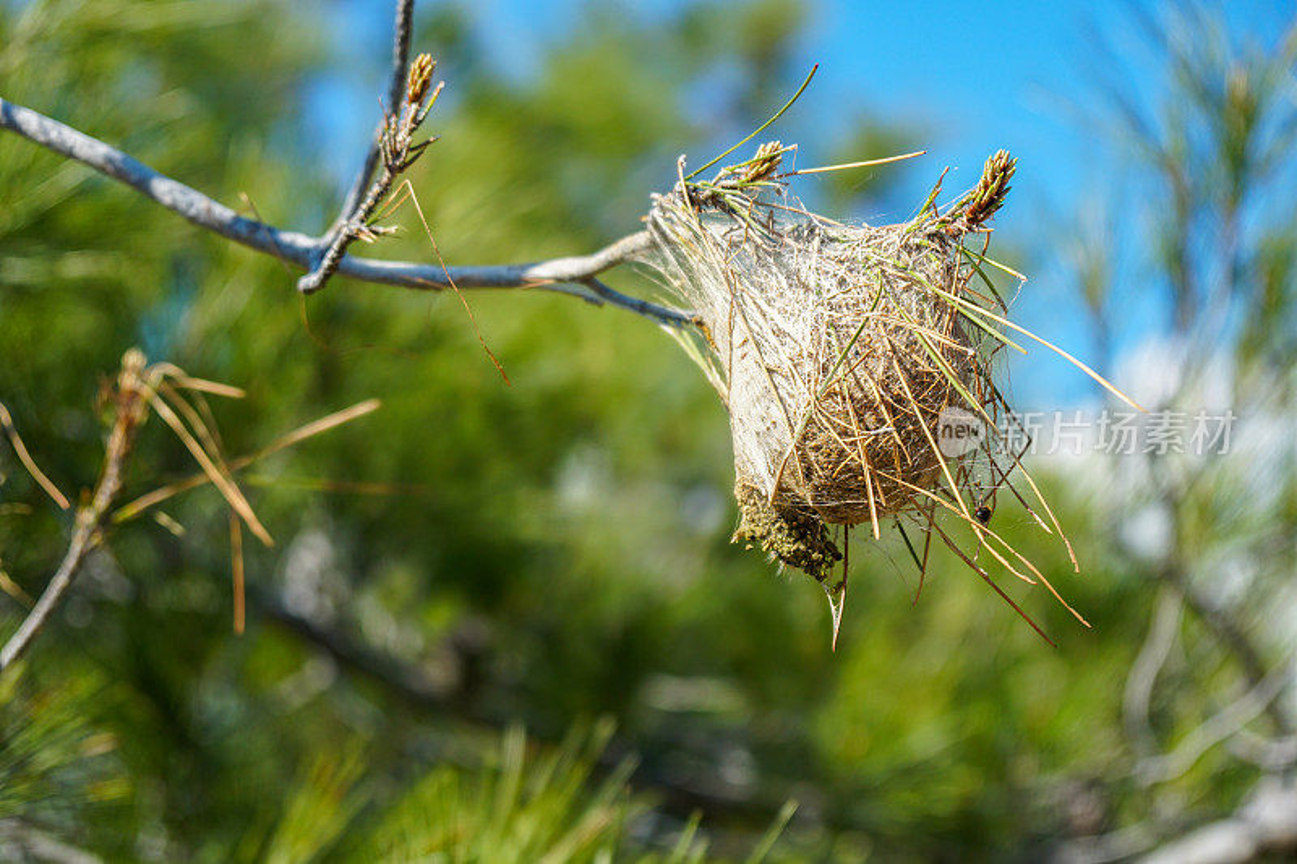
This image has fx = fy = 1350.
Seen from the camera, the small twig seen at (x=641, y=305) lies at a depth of 32 cm.
